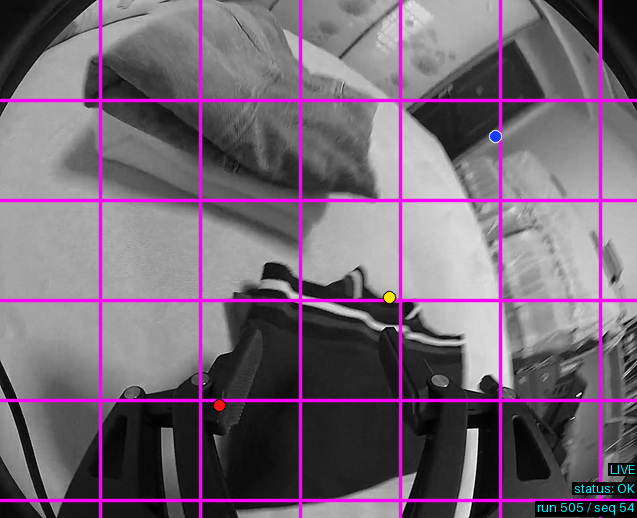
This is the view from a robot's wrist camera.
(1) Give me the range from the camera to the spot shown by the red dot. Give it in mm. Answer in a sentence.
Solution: The spot shown by the red dot sits 63mm from the camera.
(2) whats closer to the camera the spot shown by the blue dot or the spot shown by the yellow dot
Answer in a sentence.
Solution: Of the spot shown by the blue dot and the spot shown by the yellow dot, the shallower in depth is the spot shown by the yellow dot.
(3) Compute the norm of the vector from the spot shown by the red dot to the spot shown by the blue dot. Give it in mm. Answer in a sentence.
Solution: Measured in 3D, the distance from the spot shown by the red dot to the spot shown by the blue dot is 3255mm.
